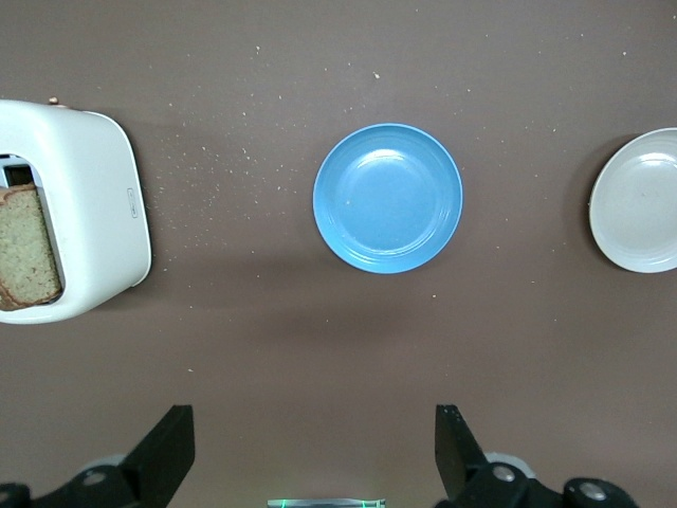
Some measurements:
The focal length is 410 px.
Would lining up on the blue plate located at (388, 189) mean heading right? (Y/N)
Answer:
Y
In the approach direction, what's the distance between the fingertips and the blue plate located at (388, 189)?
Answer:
16.0 inches
